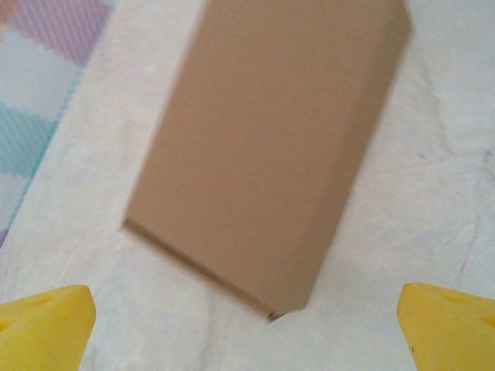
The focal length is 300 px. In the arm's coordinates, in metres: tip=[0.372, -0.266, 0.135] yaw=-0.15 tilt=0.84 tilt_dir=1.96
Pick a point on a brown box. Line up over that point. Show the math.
Brown box: pixel (264, 134)
Where the gripper would land: (337, 279)
Offset right in the image ≈ -0.025 m
Offset up in the image ≈ 0.085 m
Image right, in the arm's axes = (cos(yaw), sin(yaw)) = (cos(-0.15), sin(-0.15)) = (0.989, -0.149)
Image up, in the arm's axes = (-sin(yaw), cos(yaw)) = (0.149, 0.989)
Move = offset right × image right + offset up × image up = -0.025 × (0.989, -0.149) + 0.085 × (0.149, 0.989) = (-0.012, 0.088) m
New position = tip + move = (0.372, -0.266) + (-0.012, 0.088) = (0.360, -0.178) m
Length of the move = √((-0.012)² + 0.088²) = 0.089 m
Already lined up (within 0.02 m)? 0.089 ≥ 0.02, so no
